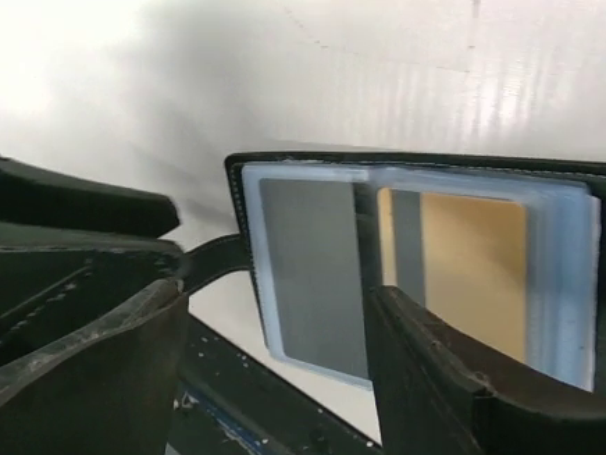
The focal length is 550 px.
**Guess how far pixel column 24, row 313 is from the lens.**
19.2 cm.

